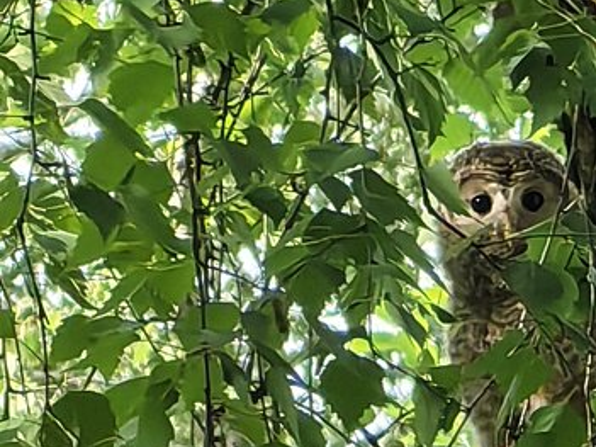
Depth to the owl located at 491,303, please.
roughly 2.125 meters
